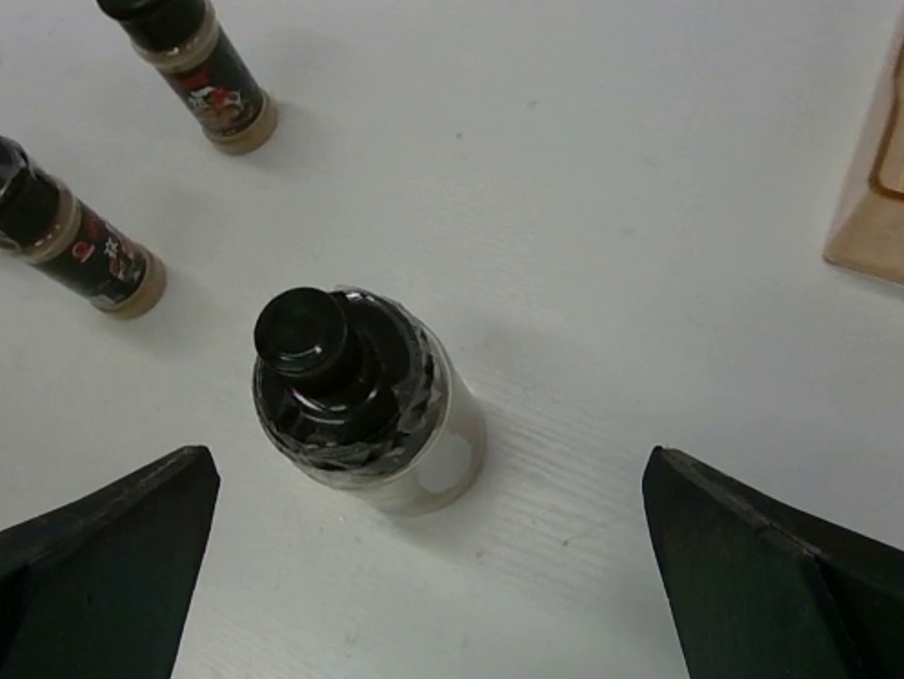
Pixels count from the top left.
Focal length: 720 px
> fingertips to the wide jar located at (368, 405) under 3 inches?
yes
